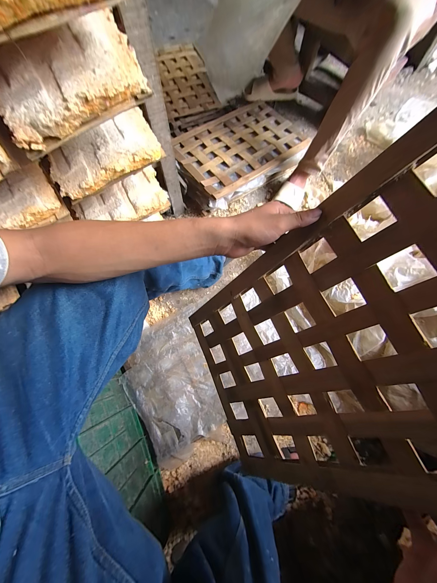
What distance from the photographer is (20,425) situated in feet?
0.89

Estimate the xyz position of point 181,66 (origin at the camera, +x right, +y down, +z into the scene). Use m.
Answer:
(-0.213, -1.285, 1.187)

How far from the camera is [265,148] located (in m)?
0.88

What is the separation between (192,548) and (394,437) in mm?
324

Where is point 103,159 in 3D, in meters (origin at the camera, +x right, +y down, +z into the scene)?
(-0.241, -0.277, 0.434)

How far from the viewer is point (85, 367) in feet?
1.03

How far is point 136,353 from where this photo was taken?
664 mm

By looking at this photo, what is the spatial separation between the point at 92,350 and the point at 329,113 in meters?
0.95

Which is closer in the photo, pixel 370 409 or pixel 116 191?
pixel 370 409

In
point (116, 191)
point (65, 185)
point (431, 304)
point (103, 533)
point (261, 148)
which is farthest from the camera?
point (261, 148)

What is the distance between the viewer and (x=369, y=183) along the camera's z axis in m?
0.23

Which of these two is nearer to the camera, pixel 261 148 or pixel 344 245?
pixel 344 245

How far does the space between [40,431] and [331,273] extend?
0.44 meters

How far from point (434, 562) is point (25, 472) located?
0.42 meters

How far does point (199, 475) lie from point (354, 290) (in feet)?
2.32

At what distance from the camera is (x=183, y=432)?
603mm

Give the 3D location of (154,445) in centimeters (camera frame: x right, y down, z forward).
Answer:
(-18.5, 44.7, 60.4)

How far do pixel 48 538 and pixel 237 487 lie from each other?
0.36m

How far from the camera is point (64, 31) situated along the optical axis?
317 mm

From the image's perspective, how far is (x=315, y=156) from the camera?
75.2 centimetres

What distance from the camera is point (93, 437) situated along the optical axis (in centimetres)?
45.2

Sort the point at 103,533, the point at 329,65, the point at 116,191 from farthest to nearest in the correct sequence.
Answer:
1. the point at 329,65
2. the point at 116,191
3. the point at 103,533

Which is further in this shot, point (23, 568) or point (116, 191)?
point (116, 191)
